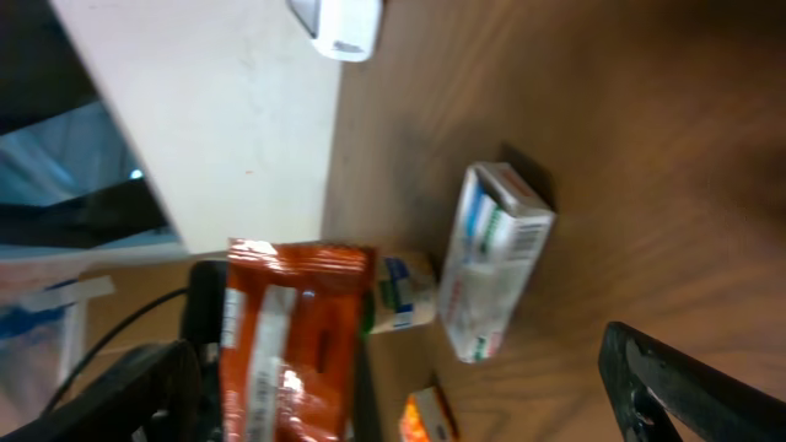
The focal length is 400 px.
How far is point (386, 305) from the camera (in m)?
0.33
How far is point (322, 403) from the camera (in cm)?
13.4
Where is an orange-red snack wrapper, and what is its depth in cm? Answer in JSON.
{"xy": [299, 284], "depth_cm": 13.6}
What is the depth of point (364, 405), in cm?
67.5
